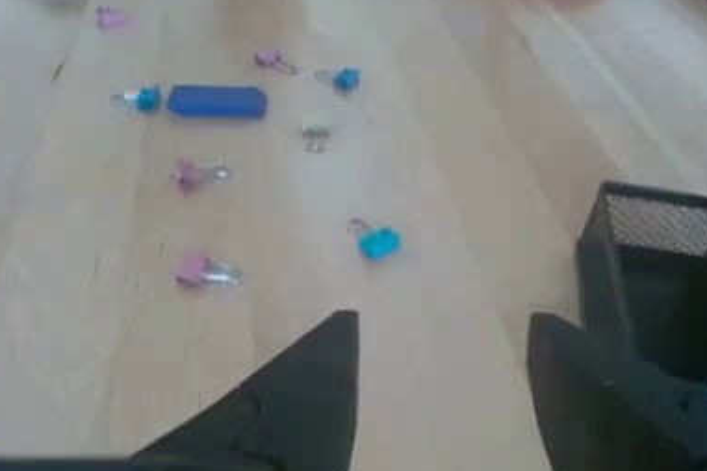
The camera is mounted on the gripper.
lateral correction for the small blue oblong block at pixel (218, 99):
left
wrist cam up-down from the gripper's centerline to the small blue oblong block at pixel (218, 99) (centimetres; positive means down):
-1.8
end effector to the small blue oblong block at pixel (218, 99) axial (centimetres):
22.8
